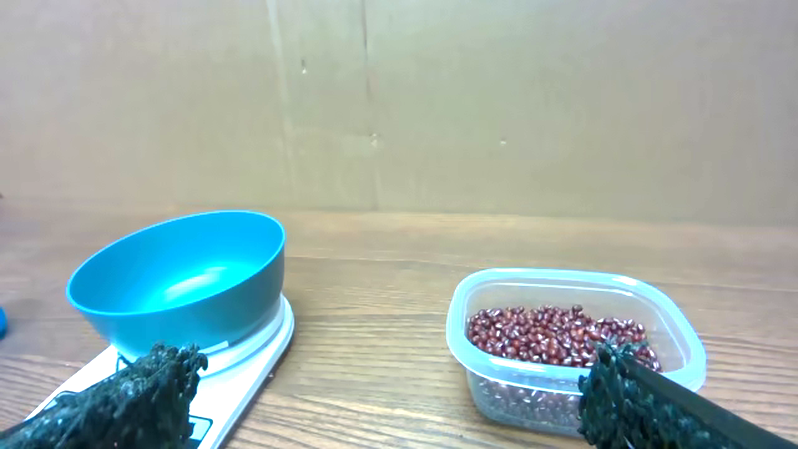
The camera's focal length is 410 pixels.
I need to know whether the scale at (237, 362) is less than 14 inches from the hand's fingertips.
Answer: Yep.
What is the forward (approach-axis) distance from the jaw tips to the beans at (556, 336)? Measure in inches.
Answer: Around 6.5 inches.
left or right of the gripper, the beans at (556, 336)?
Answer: Right.
